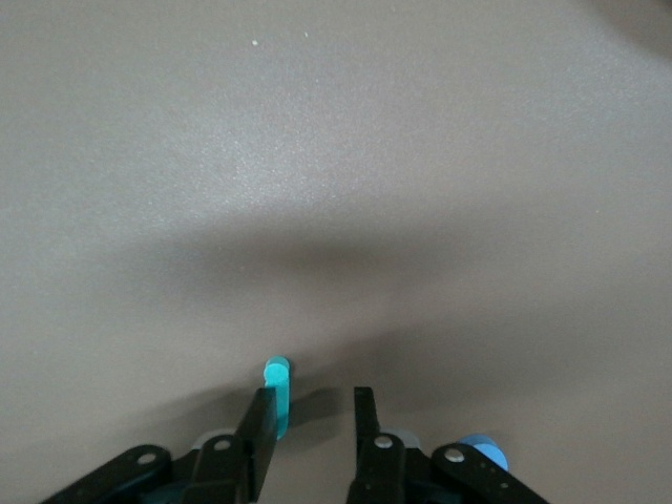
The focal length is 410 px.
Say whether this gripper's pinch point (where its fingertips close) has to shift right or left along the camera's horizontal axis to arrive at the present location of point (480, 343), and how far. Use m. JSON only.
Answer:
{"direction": "right", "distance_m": 0.069}

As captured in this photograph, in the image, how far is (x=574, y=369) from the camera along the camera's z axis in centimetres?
17.5

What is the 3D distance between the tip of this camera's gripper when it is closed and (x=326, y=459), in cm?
2.3

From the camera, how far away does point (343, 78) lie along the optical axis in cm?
15.3

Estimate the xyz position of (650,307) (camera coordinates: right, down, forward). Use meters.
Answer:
(0.136, 0.022, 0.176)

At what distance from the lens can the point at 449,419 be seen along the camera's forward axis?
172 mm

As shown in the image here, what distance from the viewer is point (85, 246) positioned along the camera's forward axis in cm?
15.0

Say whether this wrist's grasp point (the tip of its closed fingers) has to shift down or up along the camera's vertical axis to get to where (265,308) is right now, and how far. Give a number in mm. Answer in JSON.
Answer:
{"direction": "up", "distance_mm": 42}

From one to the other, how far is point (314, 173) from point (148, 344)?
0.301ft

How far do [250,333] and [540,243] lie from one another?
12.4 centimetres

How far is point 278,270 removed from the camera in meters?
0.158

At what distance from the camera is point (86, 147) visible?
0.147 metres

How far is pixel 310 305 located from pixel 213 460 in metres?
0.067

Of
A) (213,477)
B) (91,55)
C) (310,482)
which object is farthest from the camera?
(310,482)

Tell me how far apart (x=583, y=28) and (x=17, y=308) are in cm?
24.3

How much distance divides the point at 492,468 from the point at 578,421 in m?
0.101

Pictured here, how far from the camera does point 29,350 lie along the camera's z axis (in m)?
0.152

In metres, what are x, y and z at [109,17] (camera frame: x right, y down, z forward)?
(-0.081, -0.085, 0.143)

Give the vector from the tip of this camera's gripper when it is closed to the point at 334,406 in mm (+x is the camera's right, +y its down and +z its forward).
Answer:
(8, -1, 2)

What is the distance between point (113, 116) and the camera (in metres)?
0.147

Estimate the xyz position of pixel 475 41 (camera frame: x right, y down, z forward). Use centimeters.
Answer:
(5.3, -8.3, 15.6)

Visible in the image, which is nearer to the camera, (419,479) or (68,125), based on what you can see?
(419,479)

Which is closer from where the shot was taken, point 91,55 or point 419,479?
point 419,479

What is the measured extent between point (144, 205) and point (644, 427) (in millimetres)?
232

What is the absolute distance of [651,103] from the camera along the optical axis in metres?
0.166

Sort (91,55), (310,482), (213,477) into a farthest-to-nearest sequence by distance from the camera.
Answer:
(310,482)
(91,55)
(213,477)

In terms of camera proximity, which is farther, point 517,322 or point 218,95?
point 517,322
